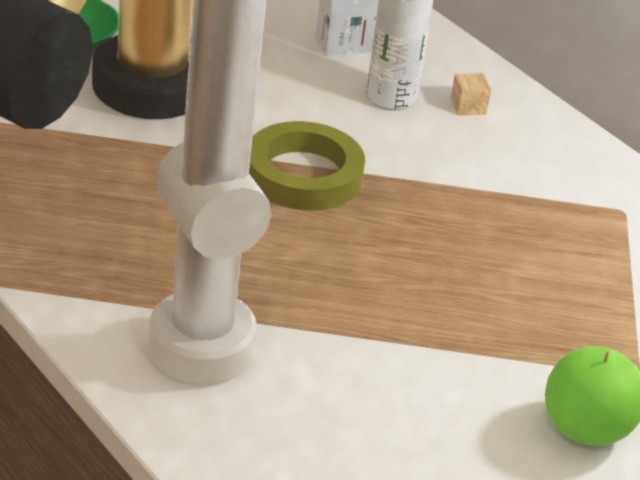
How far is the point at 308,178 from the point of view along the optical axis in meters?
1.498

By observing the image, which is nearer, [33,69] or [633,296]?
[33,69]

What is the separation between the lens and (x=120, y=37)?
1586 mm

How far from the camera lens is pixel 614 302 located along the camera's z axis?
4.716 feet

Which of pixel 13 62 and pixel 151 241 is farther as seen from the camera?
pixel 151 241

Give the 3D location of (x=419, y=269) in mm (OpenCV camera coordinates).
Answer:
(89, 26, 1447)

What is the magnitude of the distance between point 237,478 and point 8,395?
1122 millimetres

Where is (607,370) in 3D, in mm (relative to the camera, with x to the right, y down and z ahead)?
(222, 101, 1254)

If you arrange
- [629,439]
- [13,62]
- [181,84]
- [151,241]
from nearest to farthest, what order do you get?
[13,62] < [629,439] < [151,241] < [181,84]

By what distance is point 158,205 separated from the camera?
148.3cm

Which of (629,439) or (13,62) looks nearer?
(13,62)

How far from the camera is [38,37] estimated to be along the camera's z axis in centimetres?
114.7

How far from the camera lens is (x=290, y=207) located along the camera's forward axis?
1.499 meters

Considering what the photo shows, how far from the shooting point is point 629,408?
125.0cm

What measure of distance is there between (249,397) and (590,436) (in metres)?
0.270

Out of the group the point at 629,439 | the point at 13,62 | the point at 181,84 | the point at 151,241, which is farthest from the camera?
the point at 181,84

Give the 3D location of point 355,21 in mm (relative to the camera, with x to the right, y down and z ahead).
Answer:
(37, -230, 1704)

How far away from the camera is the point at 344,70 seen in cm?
170.1

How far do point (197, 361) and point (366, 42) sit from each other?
56.0 cm

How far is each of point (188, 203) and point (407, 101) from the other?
493 mm

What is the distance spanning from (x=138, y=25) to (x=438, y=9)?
60.9 centimetres

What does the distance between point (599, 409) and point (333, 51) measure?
2.008 ft

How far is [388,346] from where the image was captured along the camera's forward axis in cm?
136.1
